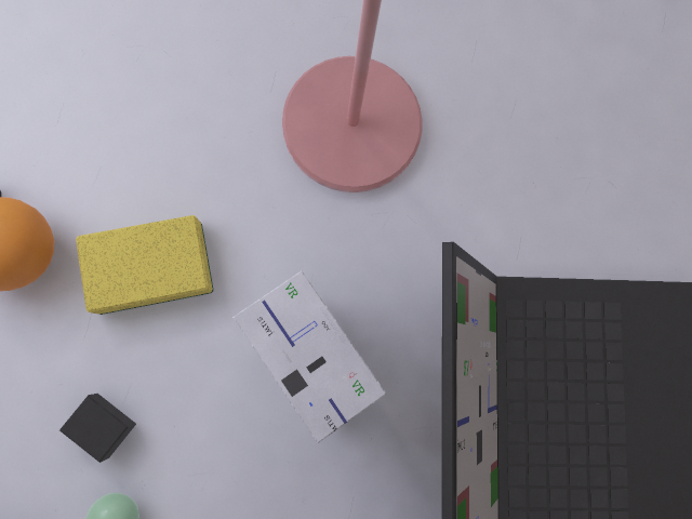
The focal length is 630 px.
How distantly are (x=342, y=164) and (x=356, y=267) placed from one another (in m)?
0.099

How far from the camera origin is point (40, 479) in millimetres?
564

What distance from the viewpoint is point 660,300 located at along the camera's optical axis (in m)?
0.602

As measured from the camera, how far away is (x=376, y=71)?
2.036ft

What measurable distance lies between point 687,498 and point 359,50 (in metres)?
0.494

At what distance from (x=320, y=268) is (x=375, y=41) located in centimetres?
23.9

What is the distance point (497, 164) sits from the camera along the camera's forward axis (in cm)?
62.7

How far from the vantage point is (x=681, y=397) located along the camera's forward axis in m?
0.589

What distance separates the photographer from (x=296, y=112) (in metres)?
0.610

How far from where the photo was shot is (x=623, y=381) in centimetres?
58.9

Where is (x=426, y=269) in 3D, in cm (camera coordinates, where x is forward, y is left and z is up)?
(60.8, -7.8, -1.0)

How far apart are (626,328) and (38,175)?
576mm

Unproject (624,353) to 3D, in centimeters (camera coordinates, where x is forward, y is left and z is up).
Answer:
(59.3, -26.3, -8.8)

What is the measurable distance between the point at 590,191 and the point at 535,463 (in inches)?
10.58

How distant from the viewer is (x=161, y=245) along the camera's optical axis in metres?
0.566

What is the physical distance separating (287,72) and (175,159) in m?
0.139

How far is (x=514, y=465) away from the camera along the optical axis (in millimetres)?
573

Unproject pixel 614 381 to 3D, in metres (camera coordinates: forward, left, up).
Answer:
(0.589, -0.252, -0.114)
